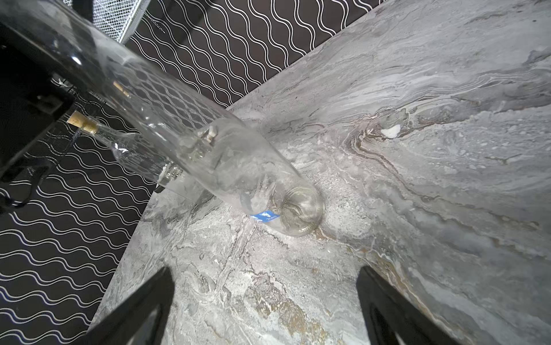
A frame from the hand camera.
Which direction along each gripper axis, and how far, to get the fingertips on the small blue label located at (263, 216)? Left by 0.5 cm, down by 4.3 cm, forward by 9.7 cm
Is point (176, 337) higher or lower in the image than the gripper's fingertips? Lower
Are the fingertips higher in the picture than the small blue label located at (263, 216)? Nope
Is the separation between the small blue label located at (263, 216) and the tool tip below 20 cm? Yep
